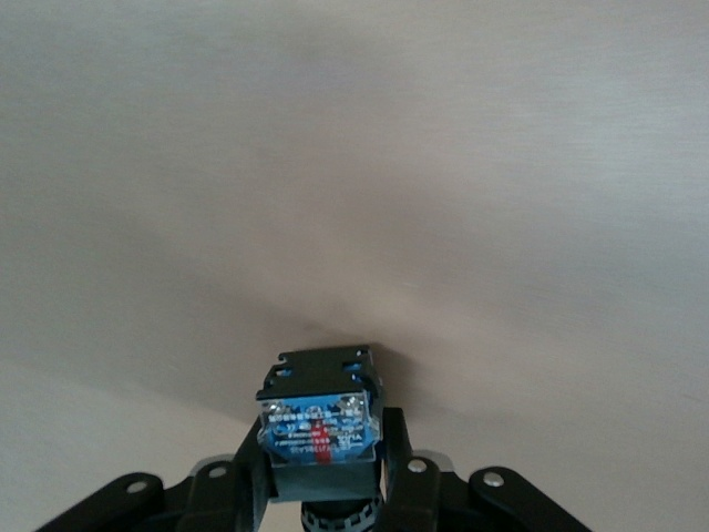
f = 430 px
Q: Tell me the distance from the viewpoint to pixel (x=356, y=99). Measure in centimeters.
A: about 12.2 centimeters
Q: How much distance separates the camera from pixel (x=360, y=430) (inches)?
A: about 4.6 inches
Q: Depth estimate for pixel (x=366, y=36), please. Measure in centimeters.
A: about 11.6 centimeters
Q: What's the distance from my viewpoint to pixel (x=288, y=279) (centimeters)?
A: about 14.4 centimeters
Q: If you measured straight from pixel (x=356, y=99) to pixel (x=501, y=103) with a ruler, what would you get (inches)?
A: about 1.6 inches
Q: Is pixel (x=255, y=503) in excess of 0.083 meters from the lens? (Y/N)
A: Y
